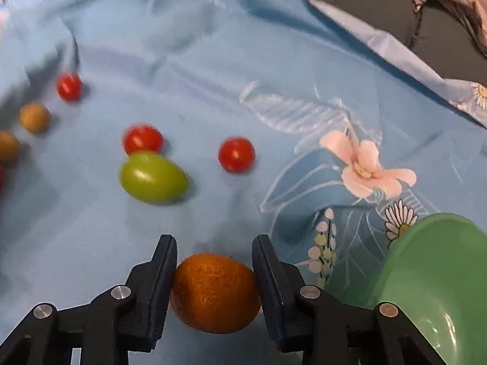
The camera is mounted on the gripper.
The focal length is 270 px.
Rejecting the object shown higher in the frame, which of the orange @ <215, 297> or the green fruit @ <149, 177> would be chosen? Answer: the orange
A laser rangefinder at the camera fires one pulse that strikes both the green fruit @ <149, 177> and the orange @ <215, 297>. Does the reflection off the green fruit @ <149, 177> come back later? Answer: yes
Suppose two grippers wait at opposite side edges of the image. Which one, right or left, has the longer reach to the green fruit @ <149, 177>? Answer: right
